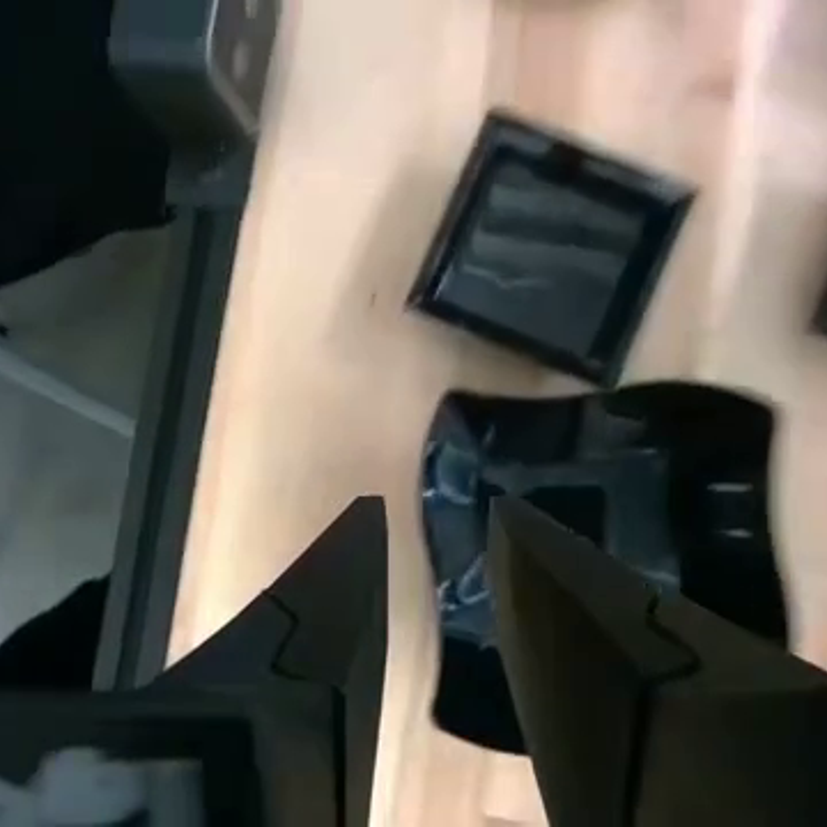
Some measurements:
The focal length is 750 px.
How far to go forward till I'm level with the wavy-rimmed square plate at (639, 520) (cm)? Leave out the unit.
8.6
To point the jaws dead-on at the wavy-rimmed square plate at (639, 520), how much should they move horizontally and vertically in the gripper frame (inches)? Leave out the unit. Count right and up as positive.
2.3, -1.7
